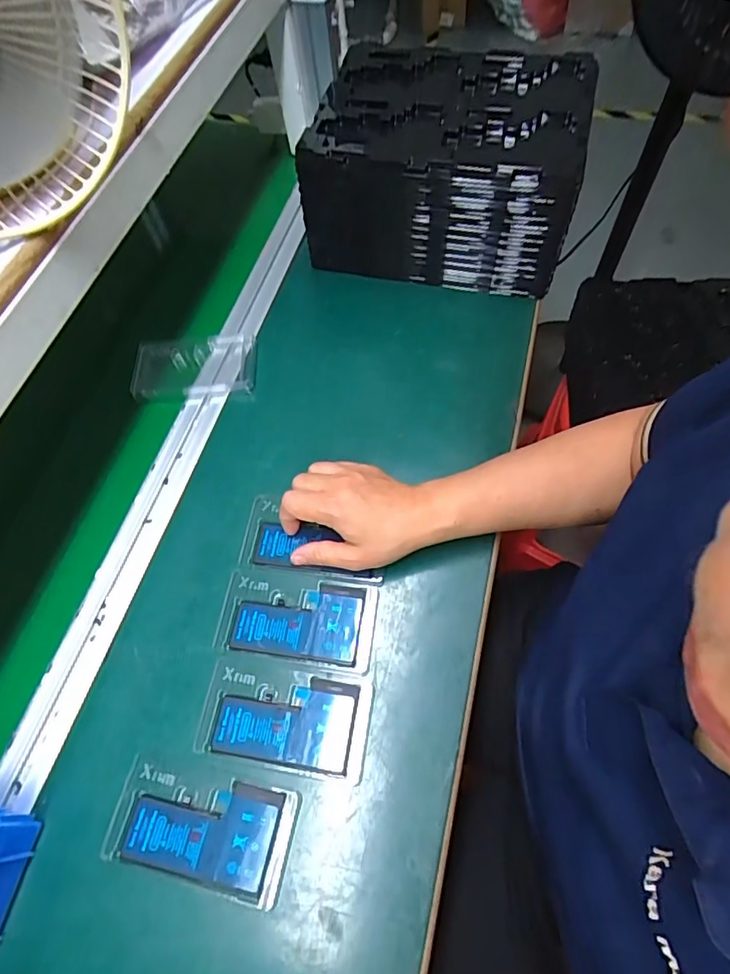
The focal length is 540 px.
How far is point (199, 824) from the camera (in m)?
0.377
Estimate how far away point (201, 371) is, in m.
0.571
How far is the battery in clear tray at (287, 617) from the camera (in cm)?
44.4
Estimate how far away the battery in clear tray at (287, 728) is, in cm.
40.9
